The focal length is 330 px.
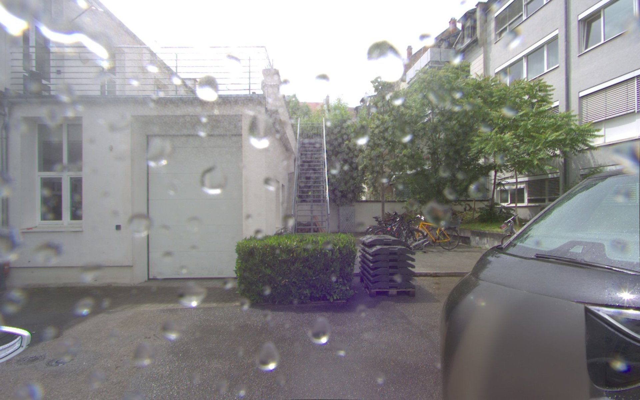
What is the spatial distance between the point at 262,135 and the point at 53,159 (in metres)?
5.32

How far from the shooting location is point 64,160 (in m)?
7.47

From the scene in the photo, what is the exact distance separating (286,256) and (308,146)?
11845 millimetres

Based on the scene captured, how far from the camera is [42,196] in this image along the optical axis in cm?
757

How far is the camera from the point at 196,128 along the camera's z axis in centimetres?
789

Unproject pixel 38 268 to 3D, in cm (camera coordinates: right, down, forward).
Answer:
(-622, 132, 723)

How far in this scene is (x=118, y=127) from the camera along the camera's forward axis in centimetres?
727

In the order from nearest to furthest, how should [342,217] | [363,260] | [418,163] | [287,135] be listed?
[363,260] → [287,135] → [418,163] → [342,217]

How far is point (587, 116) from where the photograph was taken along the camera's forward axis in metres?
13.3

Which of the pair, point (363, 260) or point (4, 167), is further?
point (4, 167)

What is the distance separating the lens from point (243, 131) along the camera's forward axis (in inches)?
311

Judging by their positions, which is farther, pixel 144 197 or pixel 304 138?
pixel 304 138

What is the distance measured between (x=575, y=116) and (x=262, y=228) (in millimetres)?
11823

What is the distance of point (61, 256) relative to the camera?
7174 millimetres

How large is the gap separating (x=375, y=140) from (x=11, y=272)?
11.5 m

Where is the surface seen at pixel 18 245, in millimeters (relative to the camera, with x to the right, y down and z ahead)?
(-6624, 833, 7180)

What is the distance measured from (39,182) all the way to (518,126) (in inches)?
598

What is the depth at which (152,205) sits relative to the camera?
796 centimetres

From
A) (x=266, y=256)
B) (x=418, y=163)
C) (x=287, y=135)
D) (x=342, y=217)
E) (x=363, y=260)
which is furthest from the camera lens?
(x=342, y=217)

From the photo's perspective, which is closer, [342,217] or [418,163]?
[418,163]

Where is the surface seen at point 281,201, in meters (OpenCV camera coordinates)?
(-1.25, -0.14, 10.58)

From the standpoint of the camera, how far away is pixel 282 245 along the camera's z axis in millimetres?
5262

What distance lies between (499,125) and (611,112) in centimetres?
421
